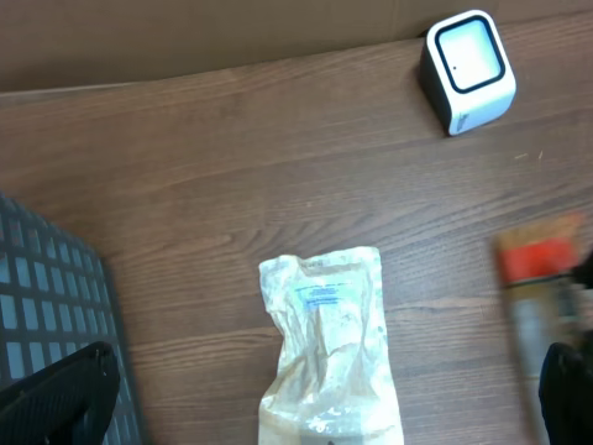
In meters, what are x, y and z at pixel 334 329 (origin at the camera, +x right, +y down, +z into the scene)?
(0.045, 0.126, 0.470)

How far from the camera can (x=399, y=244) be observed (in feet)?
1.643

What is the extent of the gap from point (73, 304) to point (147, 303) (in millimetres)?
114

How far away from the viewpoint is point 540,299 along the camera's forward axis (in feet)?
1.509

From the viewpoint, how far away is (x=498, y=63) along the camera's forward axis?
0.474 meters

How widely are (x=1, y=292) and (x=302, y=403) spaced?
30.2 centimetres

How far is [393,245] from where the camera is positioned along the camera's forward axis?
19.74 inches

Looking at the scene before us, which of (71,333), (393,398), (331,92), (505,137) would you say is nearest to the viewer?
(71,333)

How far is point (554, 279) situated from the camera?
460 mm

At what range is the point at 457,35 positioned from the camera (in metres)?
0.474

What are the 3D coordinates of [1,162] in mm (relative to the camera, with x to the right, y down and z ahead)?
(-426, -87, 608)

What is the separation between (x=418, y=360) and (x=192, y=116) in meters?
0.448

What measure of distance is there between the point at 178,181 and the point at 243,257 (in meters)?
0.146

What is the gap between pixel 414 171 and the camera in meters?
0.524

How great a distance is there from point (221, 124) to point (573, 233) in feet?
1.604

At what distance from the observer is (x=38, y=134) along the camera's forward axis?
24.17 inches

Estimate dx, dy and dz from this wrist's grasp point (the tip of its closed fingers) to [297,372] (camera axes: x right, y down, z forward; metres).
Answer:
(-0.004, 0.140, 0.370)

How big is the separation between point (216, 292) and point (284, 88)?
11.90 inches

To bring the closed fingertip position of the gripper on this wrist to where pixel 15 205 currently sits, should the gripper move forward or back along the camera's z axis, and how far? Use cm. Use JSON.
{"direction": "forward", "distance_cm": 28.0}

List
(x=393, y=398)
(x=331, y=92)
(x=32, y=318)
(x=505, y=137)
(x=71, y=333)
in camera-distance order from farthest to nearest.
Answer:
(x=331, y=92), (x=505, y=137), (x=393, y=398), (x=71, y=333), (x=32, y=318)

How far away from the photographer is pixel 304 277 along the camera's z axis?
1.622 ft

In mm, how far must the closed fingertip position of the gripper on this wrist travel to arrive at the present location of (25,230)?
376

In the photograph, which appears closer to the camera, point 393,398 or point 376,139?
point 393,398

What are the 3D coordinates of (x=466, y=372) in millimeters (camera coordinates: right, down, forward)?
(197, 174, 450)

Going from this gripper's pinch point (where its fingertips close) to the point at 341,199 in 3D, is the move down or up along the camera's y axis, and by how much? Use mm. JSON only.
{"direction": "up", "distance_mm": 64}

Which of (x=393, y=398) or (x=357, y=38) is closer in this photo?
(x=393, y=398)

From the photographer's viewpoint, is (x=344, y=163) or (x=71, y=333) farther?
(x=344, y=163)
